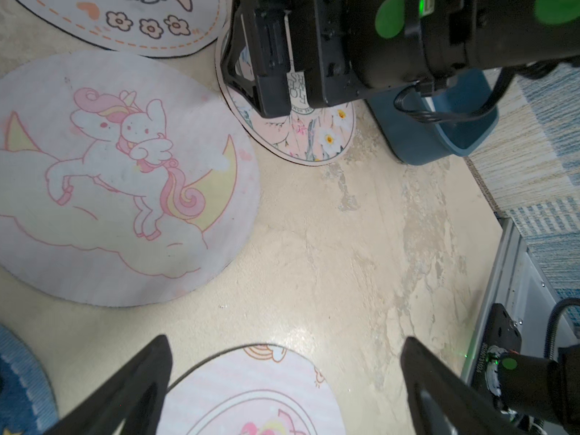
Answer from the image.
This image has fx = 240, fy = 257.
Question: Please tell me the depth of the surface at 179,142 as seen from the camera. Give it in cm.
Answer: 19.1 cm

Question: Tell me which of the surface at 99,51 and the surface at 433,326 sits nearer to the lens.
Answer: the surface at 99,51

Question: Find a pink coaster and give the pixel.
Answer: 253,392

